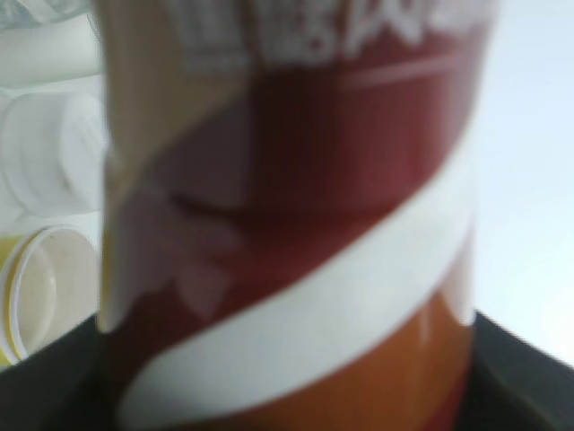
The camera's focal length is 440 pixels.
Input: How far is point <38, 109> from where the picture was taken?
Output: About 12.8 centimetres from the camera.
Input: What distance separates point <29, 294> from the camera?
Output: It's about 21.9 centimetres away.
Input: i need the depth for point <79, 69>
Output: The camera is 30.4 centimetres from point <79, 69>.
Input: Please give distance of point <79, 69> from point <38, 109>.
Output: They're about 20.0 centimetres apart.
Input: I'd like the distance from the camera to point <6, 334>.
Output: Roughly 18.6 centimetres.
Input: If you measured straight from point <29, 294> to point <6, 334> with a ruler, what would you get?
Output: Somewhere around 3.6 centimetres.
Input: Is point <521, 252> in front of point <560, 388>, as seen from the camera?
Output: No.
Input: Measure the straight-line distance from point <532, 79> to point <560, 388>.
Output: Looks like 42.9 centimetres.
